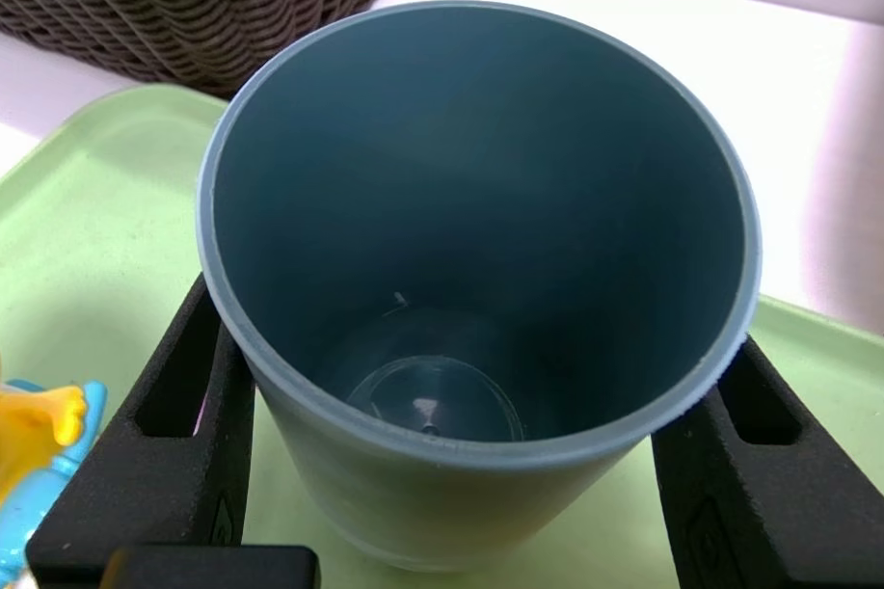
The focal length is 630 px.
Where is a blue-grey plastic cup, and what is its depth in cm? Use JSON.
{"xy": [478, 219], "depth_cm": 13.3}
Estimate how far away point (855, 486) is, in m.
0.073
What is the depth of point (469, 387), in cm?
16.3
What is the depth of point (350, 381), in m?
0.161
